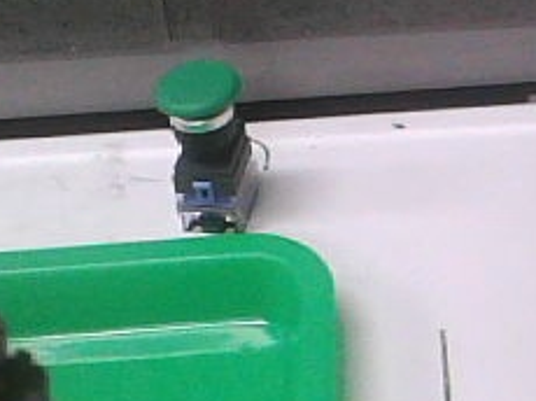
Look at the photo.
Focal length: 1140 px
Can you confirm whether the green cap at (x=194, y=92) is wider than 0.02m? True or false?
True
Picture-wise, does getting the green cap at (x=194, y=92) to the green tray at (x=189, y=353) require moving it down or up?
down
